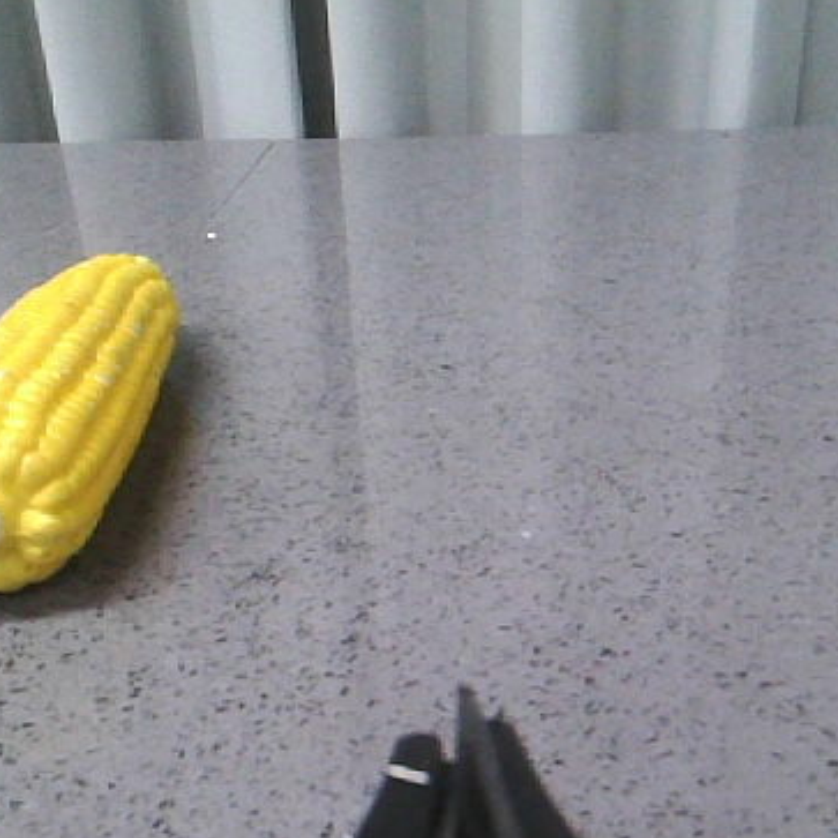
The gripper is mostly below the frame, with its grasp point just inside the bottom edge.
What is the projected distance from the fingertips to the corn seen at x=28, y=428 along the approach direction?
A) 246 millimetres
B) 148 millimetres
B
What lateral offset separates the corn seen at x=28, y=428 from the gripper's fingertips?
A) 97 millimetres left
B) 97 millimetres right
A
